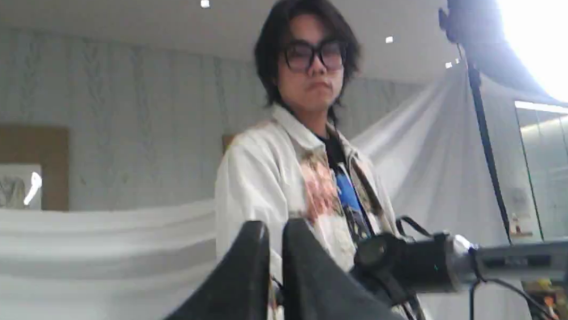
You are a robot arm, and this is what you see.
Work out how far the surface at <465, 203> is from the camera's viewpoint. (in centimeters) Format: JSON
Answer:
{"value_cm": 204.1}
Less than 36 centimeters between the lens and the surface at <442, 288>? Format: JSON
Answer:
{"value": false}
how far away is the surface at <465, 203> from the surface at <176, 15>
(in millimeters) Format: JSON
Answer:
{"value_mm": 2394}
